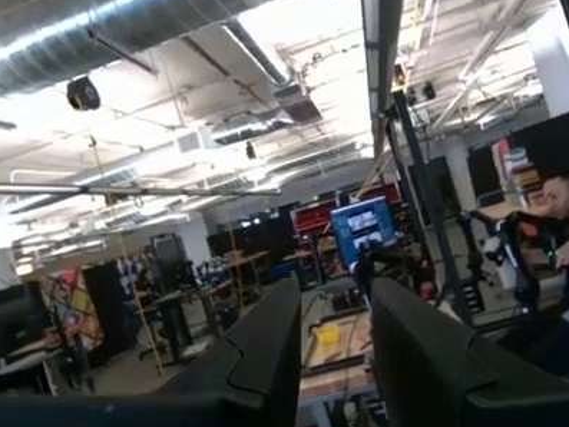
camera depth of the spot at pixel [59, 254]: 5.62 metres
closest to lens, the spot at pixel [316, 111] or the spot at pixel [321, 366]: the spot at pixel [321, 366]
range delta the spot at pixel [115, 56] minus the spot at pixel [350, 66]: -2.17 metres
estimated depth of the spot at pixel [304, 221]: 5.70 metres
